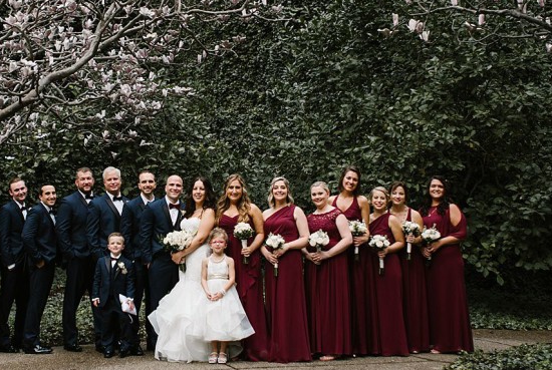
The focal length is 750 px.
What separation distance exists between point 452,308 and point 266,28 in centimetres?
880

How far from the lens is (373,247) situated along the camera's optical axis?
7285 millimetres

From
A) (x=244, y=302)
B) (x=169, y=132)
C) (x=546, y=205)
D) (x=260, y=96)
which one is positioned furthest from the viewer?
(x=260, y=96)

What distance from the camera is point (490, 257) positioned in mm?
10260

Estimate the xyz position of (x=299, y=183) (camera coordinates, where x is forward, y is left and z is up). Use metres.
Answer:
(11.40, -0.35, 0.02)

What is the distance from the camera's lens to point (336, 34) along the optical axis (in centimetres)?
1156

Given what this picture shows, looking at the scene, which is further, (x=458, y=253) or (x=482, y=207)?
(x=482, y=207)

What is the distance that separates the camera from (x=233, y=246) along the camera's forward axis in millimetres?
7046

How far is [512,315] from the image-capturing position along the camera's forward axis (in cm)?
1079

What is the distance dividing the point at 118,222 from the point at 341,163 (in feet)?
14.3

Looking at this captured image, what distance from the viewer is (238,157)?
13.1m

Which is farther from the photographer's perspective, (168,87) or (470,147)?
(168,87)

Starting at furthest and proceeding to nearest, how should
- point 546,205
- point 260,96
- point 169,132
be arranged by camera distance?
point 260,96 → point 169,132 → point 546,205

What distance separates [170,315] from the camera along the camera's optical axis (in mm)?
6794

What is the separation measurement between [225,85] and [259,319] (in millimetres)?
8972

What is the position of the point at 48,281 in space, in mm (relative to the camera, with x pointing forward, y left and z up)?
(7277, 2243, -954)

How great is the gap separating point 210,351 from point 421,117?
15.7 ft

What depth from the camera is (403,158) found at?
1012cm

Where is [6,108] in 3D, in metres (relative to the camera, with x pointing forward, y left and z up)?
(8.12, 3.00, 0.85)

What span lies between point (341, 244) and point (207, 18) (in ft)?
21.8

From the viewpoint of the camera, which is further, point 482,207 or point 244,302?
point 482,207

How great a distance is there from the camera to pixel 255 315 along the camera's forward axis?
6899 millimetres

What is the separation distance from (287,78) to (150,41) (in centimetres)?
377
